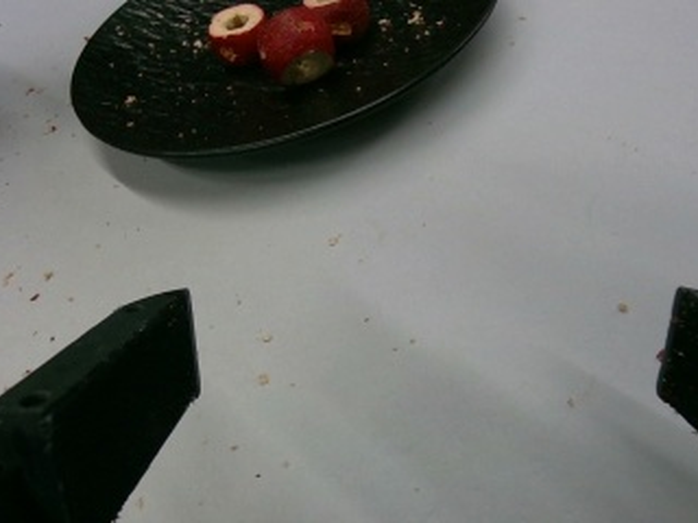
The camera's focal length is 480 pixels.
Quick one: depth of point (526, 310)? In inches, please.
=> 5.2 inches
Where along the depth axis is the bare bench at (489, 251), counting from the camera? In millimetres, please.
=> 145 millimetres
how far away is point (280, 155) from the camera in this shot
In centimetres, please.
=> 19.9 centimetres
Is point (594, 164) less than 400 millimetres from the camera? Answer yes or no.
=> Yes
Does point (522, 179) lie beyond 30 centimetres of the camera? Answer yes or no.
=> No
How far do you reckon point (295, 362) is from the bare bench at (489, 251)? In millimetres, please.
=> 68 millimetres
